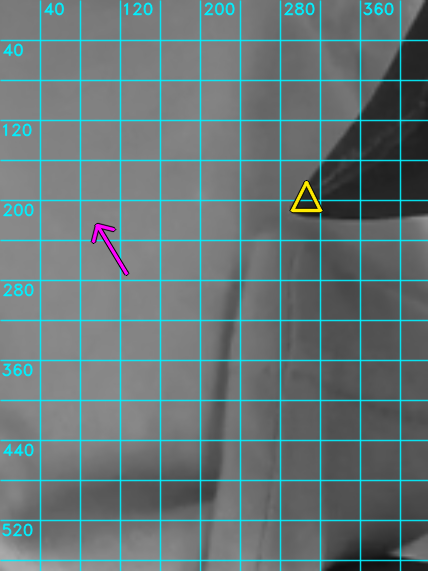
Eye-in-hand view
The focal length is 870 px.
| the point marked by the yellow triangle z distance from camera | 14 cm |
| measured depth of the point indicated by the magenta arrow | 16 cm |
